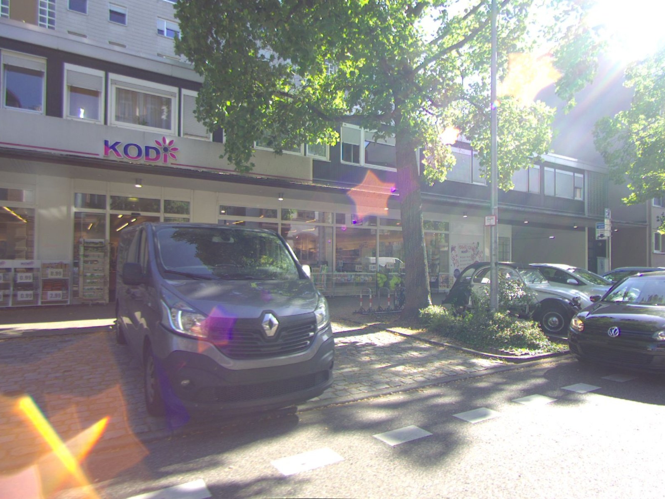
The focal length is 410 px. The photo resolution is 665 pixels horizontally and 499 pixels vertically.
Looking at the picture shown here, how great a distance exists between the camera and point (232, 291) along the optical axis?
13.2 ft

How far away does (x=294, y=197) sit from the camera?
1494 cm

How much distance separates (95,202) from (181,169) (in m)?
2.97

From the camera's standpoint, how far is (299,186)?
1277cm

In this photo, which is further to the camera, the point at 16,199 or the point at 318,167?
the point at 318,167

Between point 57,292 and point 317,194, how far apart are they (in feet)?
27.6

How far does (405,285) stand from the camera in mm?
9796

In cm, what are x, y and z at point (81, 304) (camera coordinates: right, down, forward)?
(-677, 141, 1071)

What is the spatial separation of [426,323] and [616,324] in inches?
148

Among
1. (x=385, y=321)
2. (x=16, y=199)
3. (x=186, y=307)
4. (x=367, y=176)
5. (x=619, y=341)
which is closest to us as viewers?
(x=186, y=307)

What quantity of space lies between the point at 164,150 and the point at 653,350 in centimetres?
1056

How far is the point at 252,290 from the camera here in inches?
160

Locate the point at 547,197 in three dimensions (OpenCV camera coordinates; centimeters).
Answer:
(1220, -282, 2393)

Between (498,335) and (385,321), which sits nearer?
(498,335)

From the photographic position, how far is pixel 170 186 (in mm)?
12538

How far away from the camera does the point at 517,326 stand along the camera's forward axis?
751 cm

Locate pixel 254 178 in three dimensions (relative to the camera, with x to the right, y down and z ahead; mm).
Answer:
(-2285, -2013, 11915)

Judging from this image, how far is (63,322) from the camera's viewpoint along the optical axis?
7.87 meters

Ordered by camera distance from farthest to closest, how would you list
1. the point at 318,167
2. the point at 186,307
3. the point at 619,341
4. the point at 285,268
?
the point at 318,167 → the point at 619,341 → the point at 285,268 → the point at 186,307

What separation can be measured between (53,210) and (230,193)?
5.10 metres

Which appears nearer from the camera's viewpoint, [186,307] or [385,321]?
[186,307]

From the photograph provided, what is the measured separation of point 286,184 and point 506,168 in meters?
6.12

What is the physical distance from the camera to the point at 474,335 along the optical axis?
25.0ft
